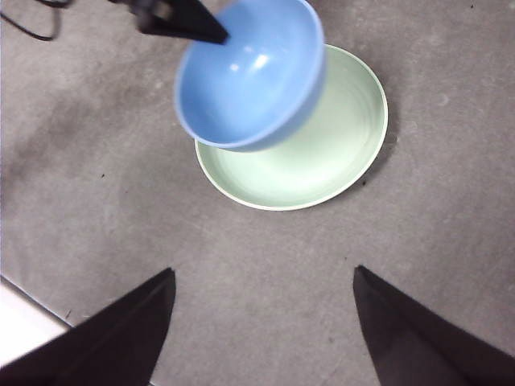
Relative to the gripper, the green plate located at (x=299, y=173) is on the right.
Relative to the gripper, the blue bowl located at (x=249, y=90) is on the left.
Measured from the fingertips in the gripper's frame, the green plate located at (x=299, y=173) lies 3.7 centimeters right, 4.5 centimeters down and 25.0 centimeters forward.
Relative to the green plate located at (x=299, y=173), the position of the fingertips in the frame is lower.
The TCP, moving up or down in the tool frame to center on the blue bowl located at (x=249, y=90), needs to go 3.7 centimeters up.
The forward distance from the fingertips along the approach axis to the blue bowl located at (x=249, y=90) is 25.6 centimeters.
